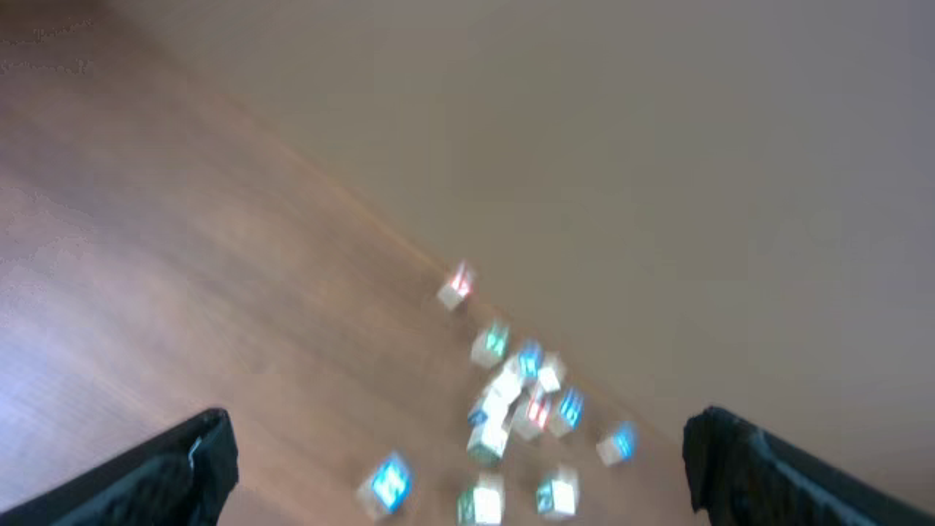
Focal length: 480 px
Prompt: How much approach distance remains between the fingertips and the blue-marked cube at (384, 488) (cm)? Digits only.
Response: 20.3

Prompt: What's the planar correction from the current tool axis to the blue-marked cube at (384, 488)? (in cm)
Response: 7.0 left, 27.3 down

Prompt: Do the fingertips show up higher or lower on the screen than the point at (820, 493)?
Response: higher

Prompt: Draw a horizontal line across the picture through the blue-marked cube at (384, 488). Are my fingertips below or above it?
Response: above

